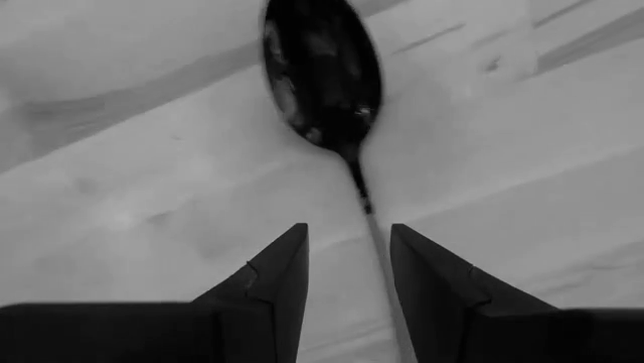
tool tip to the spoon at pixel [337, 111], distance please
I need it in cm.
About 4 centimetres straight-line.

